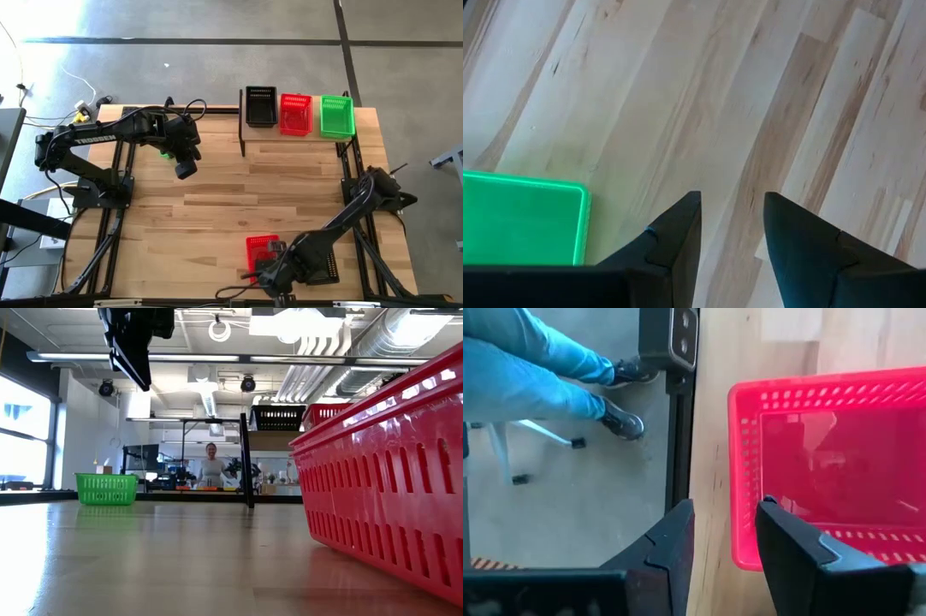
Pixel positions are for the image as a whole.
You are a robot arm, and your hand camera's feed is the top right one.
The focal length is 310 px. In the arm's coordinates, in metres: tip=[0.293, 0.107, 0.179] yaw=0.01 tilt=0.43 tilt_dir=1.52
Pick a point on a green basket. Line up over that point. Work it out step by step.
Green basket: at (492, 216)
Going straight down, the gripper lands at: (715, 189)
Gap right in the image ≈ -0.216 m
Gap up in the image ≈ -0.027 m
Image right, in the arm's axes = (cos(yaw), sin(yaw)) = (cos(0.01), sin(0.01)) = (1.000, 0.010)
Image up, in the arm's axes = (-sin(yaw), cos(yaw)) = (-0.010, 1.000)
Move = gap right × image right + gap up × image up = -0.216 × (1.000, 0.010) + (-0.027) × (-0.010, 1.000) = (-0.216, -0.029) m
New position = tip + move = (0.293, 0.107) + (-0.216, -0.029) = (0.077, 0.078) m
Distance to move = √((-0.216)² + (-0.029)²) = 0.218 m
Already lined up (within 0.02 m)? 0.218 ≥ 0.02, so no
